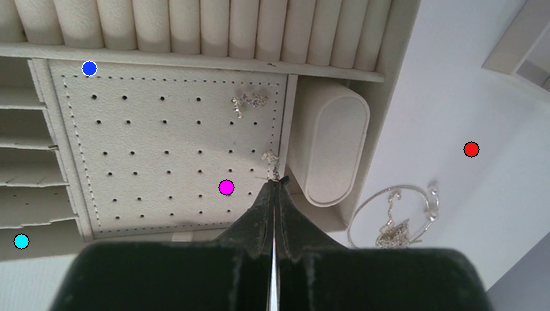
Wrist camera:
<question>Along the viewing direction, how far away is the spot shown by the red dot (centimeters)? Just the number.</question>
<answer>30.4</answer>
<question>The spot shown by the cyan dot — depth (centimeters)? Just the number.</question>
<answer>14.4</answer>
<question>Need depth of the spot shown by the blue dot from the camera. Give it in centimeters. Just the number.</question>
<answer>11.6</answer>
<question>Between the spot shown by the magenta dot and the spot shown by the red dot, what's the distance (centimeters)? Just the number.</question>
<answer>28.2</answer>
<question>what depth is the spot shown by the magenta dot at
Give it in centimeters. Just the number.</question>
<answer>16.1</answer>
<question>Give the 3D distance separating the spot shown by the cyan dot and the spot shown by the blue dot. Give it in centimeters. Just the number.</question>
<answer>10.2</answer>
